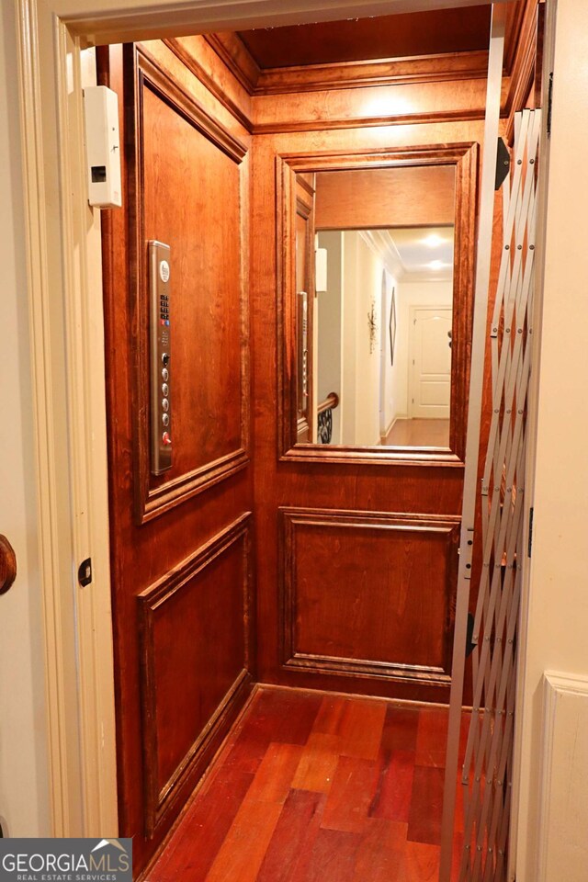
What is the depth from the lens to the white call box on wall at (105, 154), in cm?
140.3
